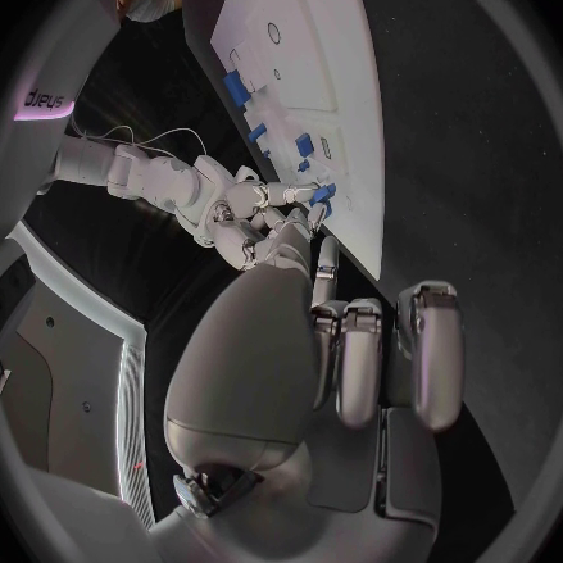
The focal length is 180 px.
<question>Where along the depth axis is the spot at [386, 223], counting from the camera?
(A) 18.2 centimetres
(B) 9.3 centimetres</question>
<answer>(A)</answer>
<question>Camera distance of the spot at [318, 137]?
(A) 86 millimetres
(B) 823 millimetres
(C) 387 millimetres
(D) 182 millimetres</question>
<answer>(D)</answer>
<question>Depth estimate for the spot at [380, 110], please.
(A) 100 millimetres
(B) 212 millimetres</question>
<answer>(A)</answer>
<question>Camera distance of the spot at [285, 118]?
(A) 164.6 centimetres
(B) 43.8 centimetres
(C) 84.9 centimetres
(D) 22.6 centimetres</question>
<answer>(D)</answer>
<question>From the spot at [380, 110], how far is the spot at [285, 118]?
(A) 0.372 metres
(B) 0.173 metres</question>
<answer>(B)</answer>
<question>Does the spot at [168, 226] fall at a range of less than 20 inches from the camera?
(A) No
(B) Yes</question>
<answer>(A)</answer>
